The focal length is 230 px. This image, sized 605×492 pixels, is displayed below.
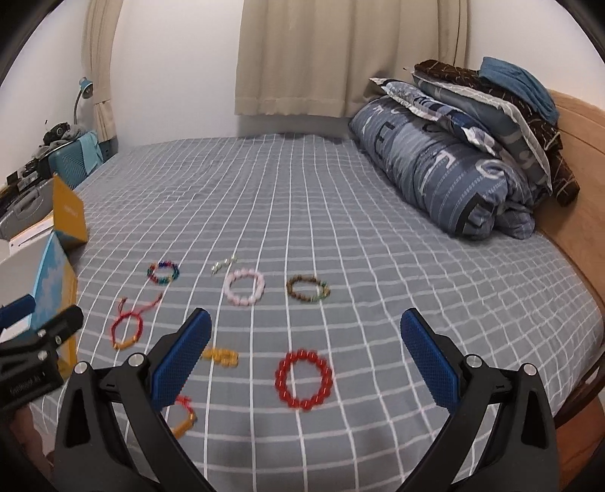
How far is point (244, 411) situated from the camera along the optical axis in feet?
0.654

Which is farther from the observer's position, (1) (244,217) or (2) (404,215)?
(2) (404,215)

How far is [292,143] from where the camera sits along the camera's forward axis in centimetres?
102.8

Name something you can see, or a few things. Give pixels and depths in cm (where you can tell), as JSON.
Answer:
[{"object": "red bead bracelet", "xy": [303, 379]}, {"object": "rolled blue duvet", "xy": [442, 170], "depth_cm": 49.3}, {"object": "grey checked bed sheet", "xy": [340, 212], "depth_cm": 59.8}, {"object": "yellow bracelet", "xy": [221, 357]}]

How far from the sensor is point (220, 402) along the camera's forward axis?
202 mm

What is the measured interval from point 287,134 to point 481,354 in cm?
118.7

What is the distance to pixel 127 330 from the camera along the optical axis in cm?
25.0

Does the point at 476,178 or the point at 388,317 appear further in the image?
the point at 476,178

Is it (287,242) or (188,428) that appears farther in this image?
(287,242)

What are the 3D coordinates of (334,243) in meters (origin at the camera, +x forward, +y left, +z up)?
(0.472, -0.051, 0.006)

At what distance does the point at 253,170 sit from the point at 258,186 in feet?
0.509

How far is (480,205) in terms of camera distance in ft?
1.337

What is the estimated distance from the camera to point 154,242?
0.437 meters

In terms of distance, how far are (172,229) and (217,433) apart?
1.492ft

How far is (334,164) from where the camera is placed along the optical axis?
909 mm

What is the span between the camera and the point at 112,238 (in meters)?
0.429

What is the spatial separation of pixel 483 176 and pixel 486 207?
0.071 m

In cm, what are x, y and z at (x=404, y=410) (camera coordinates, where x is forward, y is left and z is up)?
(20.2, -11.0, -18.8)
